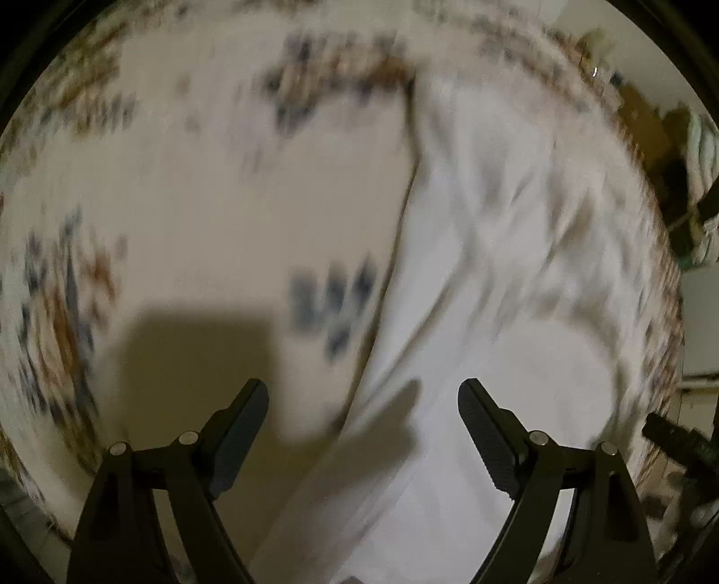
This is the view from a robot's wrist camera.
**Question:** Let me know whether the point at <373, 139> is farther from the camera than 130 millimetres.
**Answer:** yes

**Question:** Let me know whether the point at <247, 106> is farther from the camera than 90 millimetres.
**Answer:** yes

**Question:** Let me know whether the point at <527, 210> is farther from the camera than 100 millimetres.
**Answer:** yes

